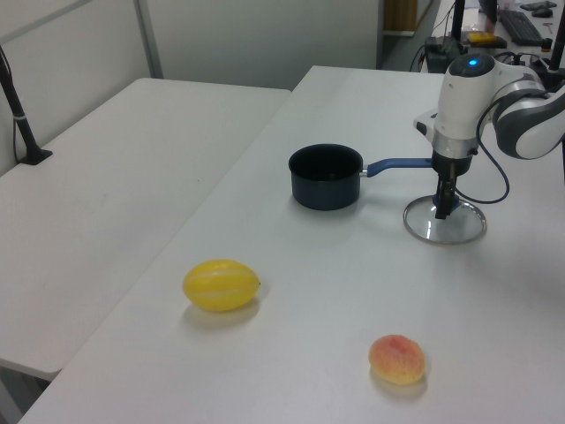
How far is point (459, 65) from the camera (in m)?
0.894
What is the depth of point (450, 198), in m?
1.040
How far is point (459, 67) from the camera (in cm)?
89.2
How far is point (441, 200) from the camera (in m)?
1.051
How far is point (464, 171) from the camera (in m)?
1.036
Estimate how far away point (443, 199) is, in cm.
104.6
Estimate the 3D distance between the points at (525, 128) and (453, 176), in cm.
20.9
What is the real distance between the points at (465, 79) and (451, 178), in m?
0.227
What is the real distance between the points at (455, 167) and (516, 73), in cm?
20.0
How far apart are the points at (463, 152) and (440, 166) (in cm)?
6.1
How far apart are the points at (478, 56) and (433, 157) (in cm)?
21.8
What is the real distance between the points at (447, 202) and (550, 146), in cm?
23.8
